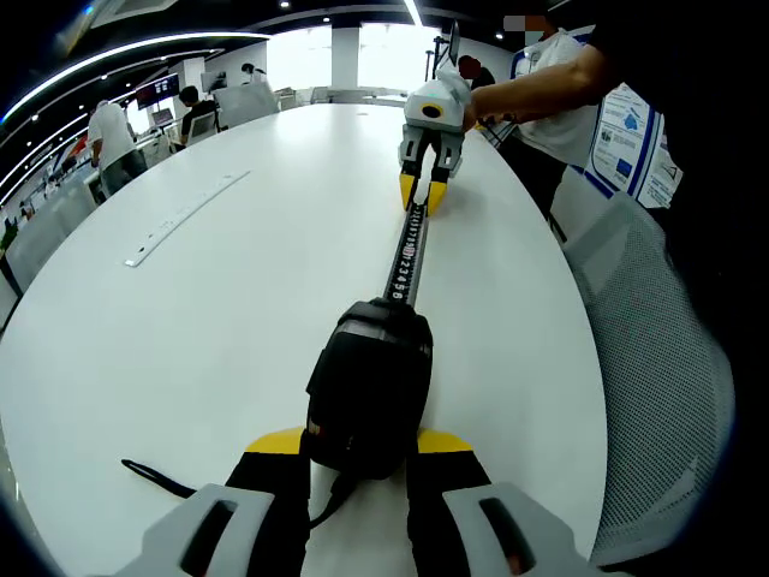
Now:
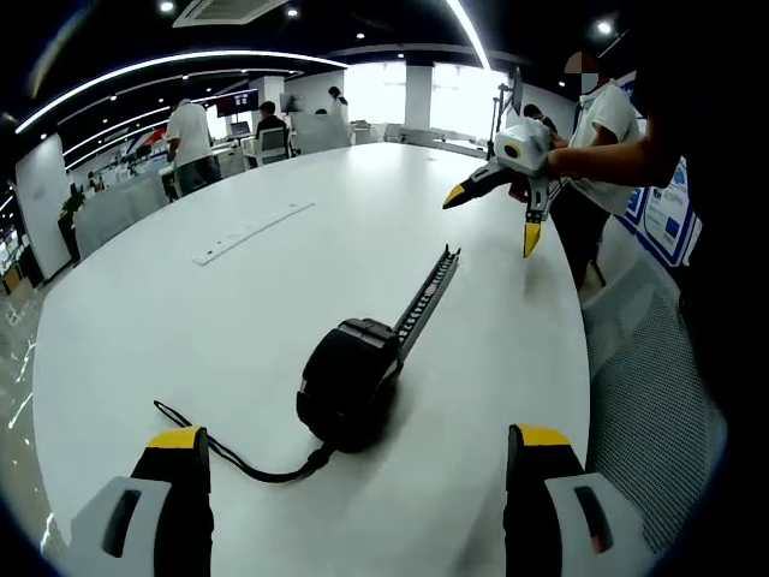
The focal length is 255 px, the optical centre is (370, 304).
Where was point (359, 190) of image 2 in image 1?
[298, 151]
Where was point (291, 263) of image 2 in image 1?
[236, 243]
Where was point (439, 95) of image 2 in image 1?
[367, 54]
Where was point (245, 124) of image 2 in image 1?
[167, 111]
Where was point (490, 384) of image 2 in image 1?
[501, 346]
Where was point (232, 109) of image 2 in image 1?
[153, 99]
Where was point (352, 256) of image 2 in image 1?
[307, 222]
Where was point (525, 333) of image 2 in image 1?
[517, 284]
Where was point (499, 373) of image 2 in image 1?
[506, 332]
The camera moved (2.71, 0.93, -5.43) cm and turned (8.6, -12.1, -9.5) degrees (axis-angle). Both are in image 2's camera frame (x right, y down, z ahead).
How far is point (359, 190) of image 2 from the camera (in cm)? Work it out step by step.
Match in image 1: (298, 151)
Lens distortion: too large to triangulate
Depth by eye ≈ 63.0 cm
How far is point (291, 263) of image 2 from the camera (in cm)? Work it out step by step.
Match in image 1: (236, 243)
Lens distortion: too large to triangulate
Depth by eye ≈ 35.7 cm
